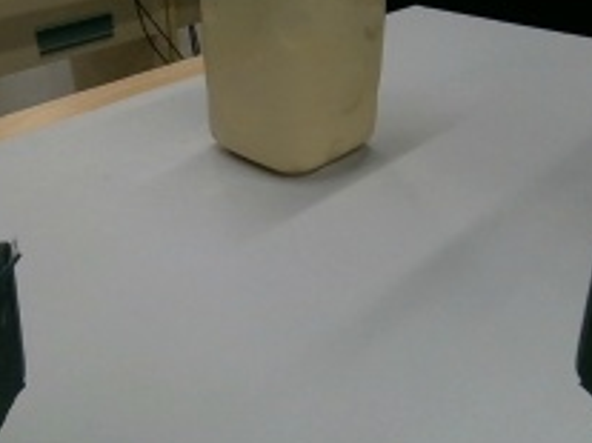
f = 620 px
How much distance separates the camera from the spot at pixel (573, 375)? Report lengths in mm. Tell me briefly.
From where the picture was taken, the spot at pixel (573, 375) is about 230 mm away.
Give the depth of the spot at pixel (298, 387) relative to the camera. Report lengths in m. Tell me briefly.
The estimated depth of the spot at pixel (298, 387) from the camera is 0.222 m.
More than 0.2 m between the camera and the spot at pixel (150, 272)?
Yes.
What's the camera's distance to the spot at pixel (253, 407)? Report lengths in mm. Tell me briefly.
The spot at pixel (253, 407) has a depth from the camera of 214 mm.
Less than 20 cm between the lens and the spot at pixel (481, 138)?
No.
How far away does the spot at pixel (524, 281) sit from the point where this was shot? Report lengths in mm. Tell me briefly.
Along the camera's viewing axis, the spot at pixel (524, 281) is 277 mm out.
